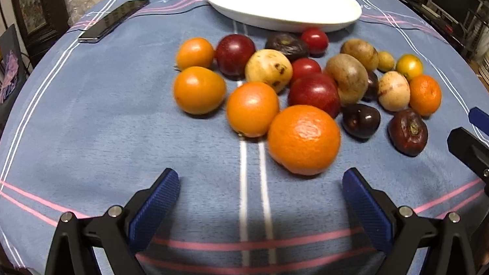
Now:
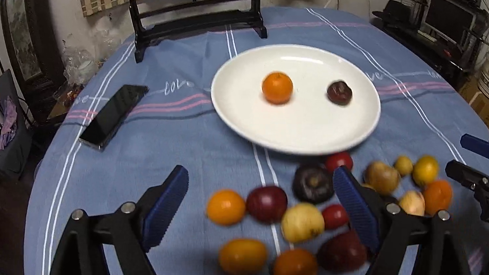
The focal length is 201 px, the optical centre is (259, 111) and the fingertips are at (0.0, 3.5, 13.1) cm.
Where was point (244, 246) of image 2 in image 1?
[202, 70]
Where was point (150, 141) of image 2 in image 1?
[142, 28]
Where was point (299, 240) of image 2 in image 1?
[262, 78]
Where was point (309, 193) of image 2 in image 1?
[279, 48]
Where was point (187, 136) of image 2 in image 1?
[177, 21]
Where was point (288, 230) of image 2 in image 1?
[252, 68]
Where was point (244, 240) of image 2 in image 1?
[204, 68]
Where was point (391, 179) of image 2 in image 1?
[368, 54]
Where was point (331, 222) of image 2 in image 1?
[299, 72]
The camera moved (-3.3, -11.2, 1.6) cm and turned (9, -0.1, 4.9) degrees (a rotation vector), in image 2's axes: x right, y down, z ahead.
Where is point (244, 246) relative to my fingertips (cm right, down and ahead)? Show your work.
Same point in image 1: (202, 70)
Lens distortion: too large to triangulate
Depth: about 13.4 cm
Right of the camera: about -1.2 cm
Down from the camera: about 10.7 cm
Offset = (right, down, depth) - fingertips = (-1.2, 10.7, 13.4) - (0.0, 3.5, 13.1) = (-1.2, 7.2, 0.3) cm
Is that point where the fingertips would close? no
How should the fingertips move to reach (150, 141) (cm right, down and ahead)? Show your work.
Same point in image 1: (142, 28)
Lens distortion: too large to triangulate
Depth: about 25.0 cm
Right of the camera: about -15.4 cm
Down from the camera: about 4.1 cm
Offset = (right, down, depth) - fingertips = (-15.4, 4.1, 25.0) - (0.0, 3.5, 13.1) = (-15.4, 0.6, 11.9) cm
Is that point where the fingertips would close? no
